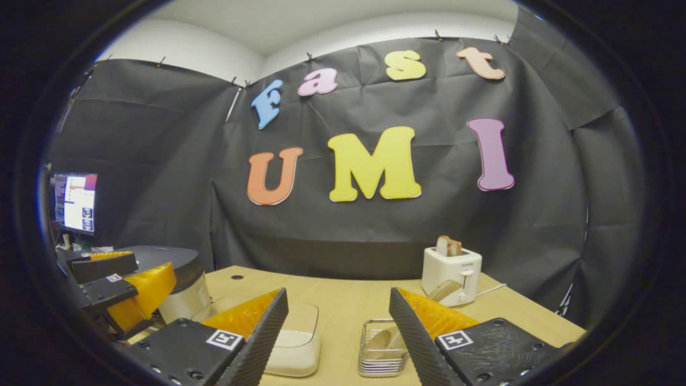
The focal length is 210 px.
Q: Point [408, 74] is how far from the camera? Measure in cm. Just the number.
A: 78.6
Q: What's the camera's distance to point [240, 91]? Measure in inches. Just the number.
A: 50.9
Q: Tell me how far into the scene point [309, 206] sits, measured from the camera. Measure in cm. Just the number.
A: 86.3
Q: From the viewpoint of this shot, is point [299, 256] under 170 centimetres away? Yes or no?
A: Yes
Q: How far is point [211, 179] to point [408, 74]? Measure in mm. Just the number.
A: 1276
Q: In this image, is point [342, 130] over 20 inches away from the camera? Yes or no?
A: Yes
